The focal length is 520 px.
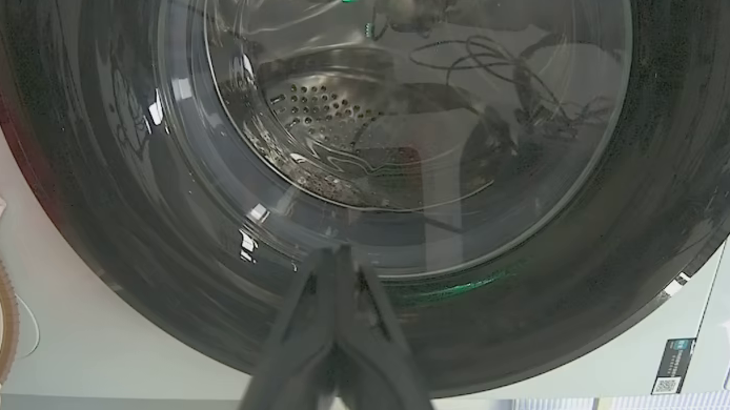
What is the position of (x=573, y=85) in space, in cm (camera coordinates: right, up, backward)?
(12.6, 7.2, -31.0)

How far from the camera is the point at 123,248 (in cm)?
32.5

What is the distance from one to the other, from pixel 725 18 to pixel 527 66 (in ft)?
0.333

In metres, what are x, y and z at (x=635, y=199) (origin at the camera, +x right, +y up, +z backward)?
(0.164, 0.003, -0.317)

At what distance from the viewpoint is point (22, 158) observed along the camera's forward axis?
31.1cm

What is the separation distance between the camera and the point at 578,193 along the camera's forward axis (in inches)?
12.87

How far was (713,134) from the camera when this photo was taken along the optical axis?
28.3cm

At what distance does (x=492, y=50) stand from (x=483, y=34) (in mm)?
12

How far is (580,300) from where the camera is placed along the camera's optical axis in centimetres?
34.1

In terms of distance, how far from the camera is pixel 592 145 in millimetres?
316

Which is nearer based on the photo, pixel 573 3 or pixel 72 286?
pixel 573 3

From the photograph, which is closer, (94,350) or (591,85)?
(591,85)

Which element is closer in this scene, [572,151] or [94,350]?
[572,151]

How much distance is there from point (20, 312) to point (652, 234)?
18.73 inches

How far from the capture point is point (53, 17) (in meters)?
0.261

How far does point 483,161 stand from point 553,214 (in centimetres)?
5.6

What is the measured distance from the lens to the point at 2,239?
37.5cm

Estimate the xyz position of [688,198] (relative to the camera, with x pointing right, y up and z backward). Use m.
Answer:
(0.189, 0.004, -0.304)

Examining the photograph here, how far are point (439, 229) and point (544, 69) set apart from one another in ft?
0.406

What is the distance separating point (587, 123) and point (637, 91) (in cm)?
3.3

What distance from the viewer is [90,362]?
1.463ft
